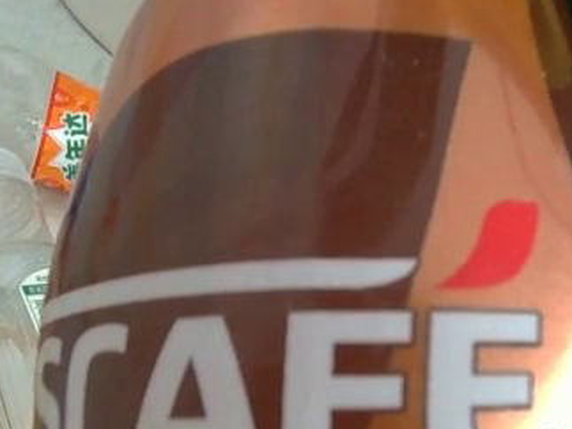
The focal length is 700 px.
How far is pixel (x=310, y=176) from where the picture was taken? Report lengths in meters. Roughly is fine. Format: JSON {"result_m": 0.05}
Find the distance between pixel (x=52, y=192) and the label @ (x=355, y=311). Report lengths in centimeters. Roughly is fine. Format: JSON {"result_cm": 34}
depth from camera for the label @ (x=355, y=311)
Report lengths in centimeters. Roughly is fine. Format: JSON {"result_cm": 5}
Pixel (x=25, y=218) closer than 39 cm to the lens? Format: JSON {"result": true}
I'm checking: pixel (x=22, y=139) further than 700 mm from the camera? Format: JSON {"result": false}
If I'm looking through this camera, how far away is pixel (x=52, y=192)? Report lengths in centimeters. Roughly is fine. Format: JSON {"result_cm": 36}
